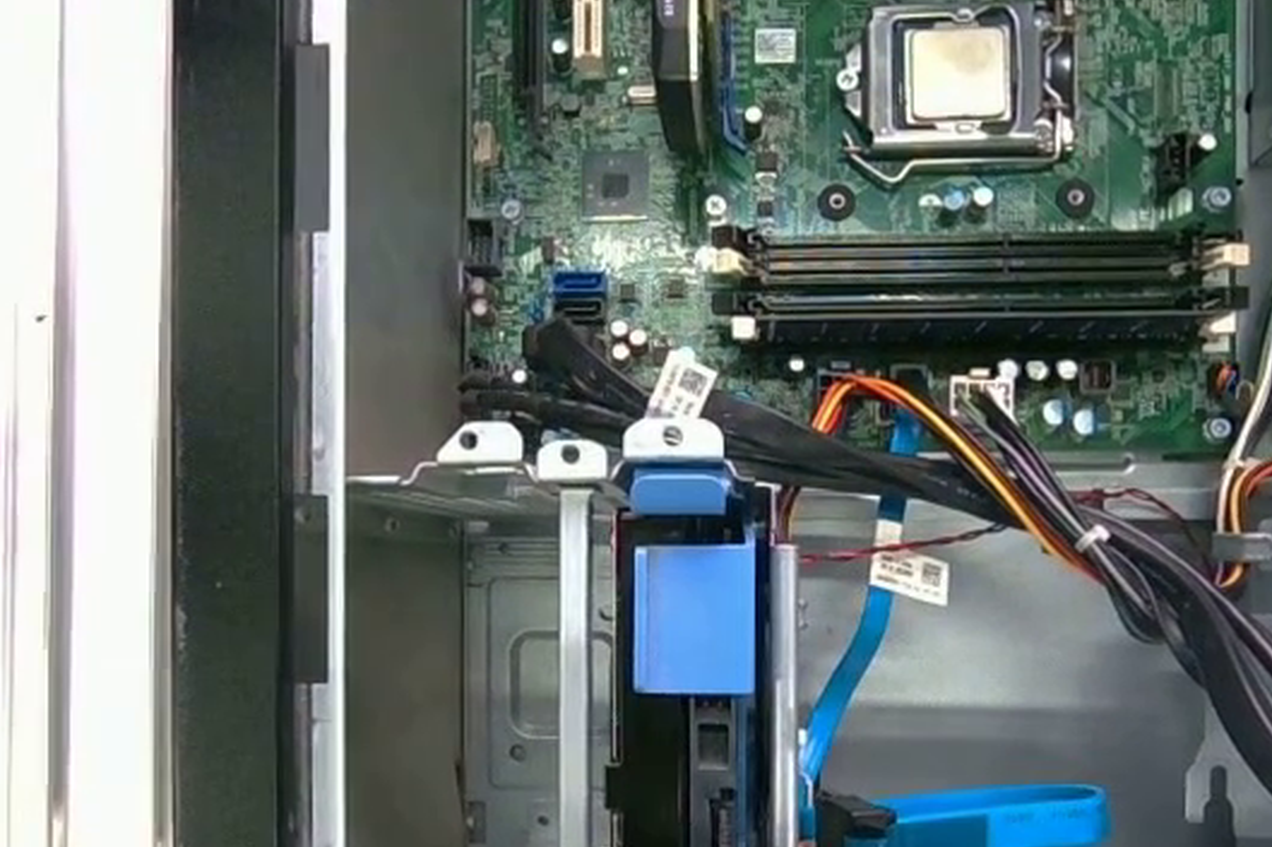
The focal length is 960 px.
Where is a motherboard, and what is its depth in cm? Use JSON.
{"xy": [943, 181], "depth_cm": 30.6}
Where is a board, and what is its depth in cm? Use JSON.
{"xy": [1155, 37], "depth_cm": 30.3}
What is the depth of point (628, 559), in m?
0.171
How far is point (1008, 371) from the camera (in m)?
0.294
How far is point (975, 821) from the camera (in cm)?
18.3
